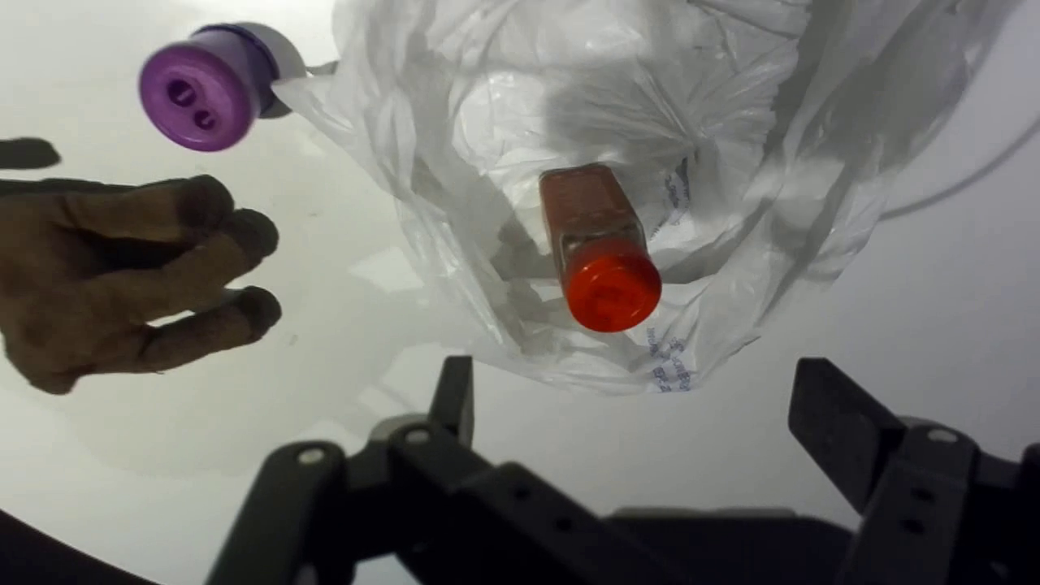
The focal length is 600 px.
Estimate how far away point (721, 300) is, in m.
0.35
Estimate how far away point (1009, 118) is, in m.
0.36
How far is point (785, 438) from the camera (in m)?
0.51
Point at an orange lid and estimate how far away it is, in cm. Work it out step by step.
Position in the image: (612, 281)
Edges: (597, 239), (627, 329)
Apparent size = √((627 - 597)² + (329 - 239)²) = 95 px
Real size ≈ 4.3 cm
Depth = focal length × real size / apparent size = 600 × 4.3 / 95 = 27.2 cm
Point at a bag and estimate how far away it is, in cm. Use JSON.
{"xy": [756, 112], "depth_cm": 33.0}
